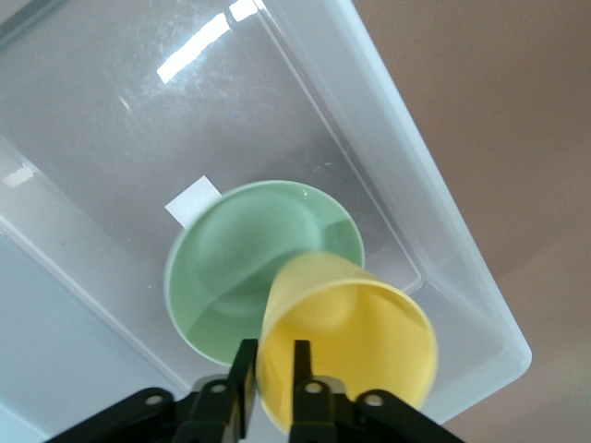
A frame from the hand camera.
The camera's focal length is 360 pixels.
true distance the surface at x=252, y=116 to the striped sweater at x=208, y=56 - Not in the image
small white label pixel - x=193, y=202
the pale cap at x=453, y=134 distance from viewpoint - No pale cap in view
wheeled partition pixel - Wheeled partition not found
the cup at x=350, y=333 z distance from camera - 22.2 cm
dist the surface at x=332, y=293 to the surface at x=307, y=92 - 12.8 cm
